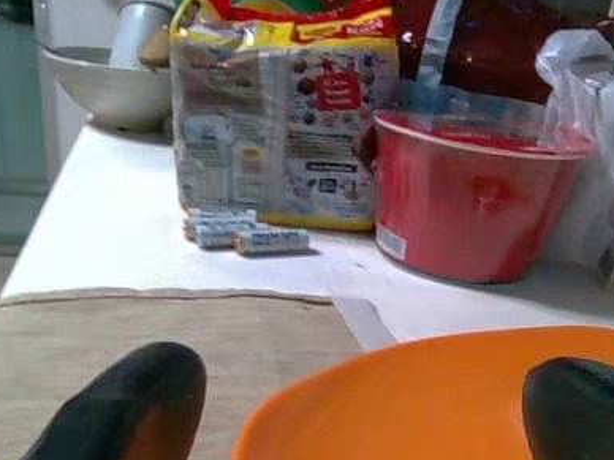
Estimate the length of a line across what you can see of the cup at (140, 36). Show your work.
Actual size ≈ 6.1 cm
Opposite edges: (134, 67), (148, 0)
Size in pixels = √((148 − 134)² + (67 − 0)²) = 68 px
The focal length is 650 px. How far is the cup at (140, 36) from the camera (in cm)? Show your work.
Distance = focal length × actual size / size in pixels = 650 × 6.1 / 68 = 58.3 cm
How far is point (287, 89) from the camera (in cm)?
39.8
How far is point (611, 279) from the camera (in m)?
0.397
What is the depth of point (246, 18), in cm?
42.0
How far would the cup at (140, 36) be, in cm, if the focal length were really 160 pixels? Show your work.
Distance = focal length × actual size / size in pixels = 160 × 6.1 / 68 = 14.4 cm
